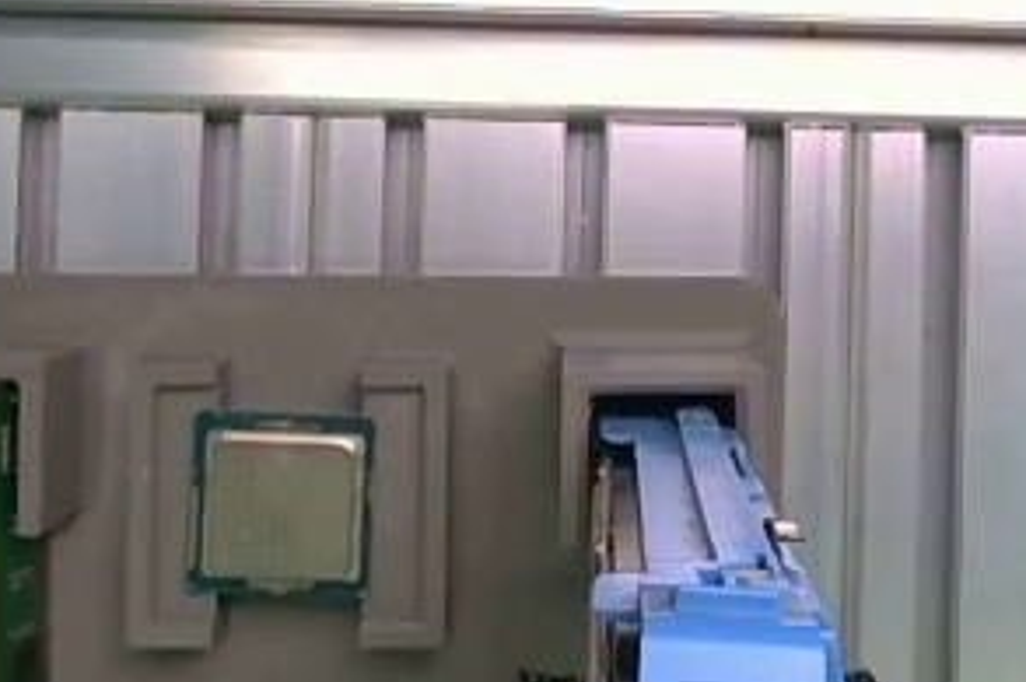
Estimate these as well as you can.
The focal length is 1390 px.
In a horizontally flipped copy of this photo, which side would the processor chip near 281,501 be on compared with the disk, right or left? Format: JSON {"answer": "right"}
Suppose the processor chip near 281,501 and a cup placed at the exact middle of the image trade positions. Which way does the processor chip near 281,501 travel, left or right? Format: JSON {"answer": "right"}
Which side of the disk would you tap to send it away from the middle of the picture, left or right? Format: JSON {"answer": "left"}
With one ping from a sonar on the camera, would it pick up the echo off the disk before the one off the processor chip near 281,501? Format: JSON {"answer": "yes"}
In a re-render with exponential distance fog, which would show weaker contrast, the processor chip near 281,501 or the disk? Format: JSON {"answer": "the processor chip"}
